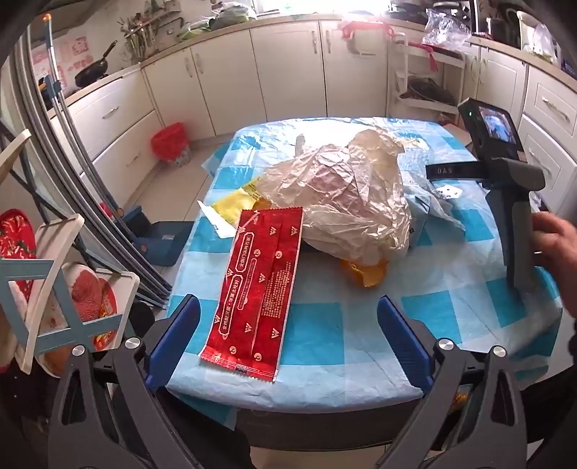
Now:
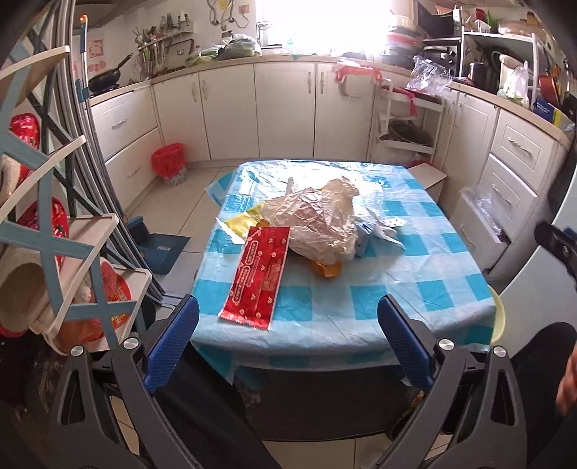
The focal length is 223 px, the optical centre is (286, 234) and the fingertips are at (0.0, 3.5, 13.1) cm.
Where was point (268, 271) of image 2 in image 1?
[271, 283]
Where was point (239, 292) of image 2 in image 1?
[227, 319]
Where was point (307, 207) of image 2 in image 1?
[328, 174]
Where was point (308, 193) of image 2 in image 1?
[327, 153]
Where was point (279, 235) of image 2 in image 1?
[286, 221]
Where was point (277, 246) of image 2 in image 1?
[284, 239]
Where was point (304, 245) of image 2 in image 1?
[328, 236]
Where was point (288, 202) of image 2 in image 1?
[297, 167]
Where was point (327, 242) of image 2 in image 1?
[366, 230]
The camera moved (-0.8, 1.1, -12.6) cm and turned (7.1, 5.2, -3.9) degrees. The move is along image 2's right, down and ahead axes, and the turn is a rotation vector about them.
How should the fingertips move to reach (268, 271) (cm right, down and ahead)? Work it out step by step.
Match in image 1: (271, 283)
Lens distortion: small
With the camera's turn undone = (271, 283) rotated by (-7.1, -5.2, 3.9) degrees = (245, 312)
Parallax in y = 312 − 271 = 41 px
Pixels from centre = 312 − 234 = 78 px
Depth = (focal length × move down − pixels from centre × move ahead) / parallax = (223 × 1.1 − 78 × (-12.6)) / 41 = (245.3 − (-982.8)) / 41 = 1228.1 / 41 = 30.0 cm
Right of the camera = (x − centre x) × depth / focal length = (268 − 286) × 30.0 / 223 = -2.4 cm
Down from the camera = (y − centre y) × depth / focal length = (271 − 234) × 30.0 / 223 = 5.0 cm
From the fingertips = (right, down, depth) − fingertips = (-2.4, 5.0, 30.0) − (0.0, 3.5, 13.1) = (-2.4, 1.5, 16.9) cm
Between the fingers? no
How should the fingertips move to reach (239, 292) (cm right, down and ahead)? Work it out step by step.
Match in image 1: (227, 319)
Lens distortion: small
With the camera's turn undone = (227, 319) rotated by (-7.1, -5.2, 3.9) degrees = (193, 350)
Parallax in y = 350 − 292 = 58 px
Pixels from centre = 350 − 234 = 116 px
Depth = (focal length × move down − pixels from centre × move ahead) / parallax = (223 × 1.1 − 116 × (-12.6)) / 58 = (245.3 − (-1461.6)) / 58 = 1706.9 / 58 = 29.4 cm
Right of the camera ≈ -6.5 cm
Down from the camera ≈ 8.0 cm
From the fingertips = (right, down, depth) − fingertips = (-6.5, 8.0, 29.4) − (0.0, 3.5, 13.1) = (-6.5, 4.5, 16.3) cm
Between the fingers? no
